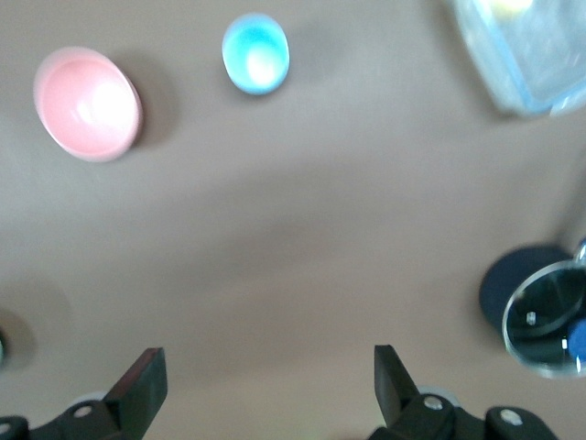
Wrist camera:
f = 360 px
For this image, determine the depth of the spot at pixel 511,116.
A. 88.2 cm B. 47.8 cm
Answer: B.
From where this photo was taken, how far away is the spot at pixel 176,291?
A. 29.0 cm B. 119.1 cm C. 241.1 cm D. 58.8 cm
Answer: D.
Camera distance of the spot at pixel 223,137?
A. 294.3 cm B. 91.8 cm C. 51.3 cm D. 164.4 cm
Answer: C.
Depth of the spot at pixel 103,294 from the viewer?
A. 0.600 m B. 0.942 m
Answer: A.
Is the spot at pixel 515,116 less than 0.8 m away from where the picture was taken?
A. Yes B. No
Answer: A.
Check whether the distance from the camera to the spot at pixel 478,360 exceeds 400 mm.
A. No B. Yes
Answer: B.
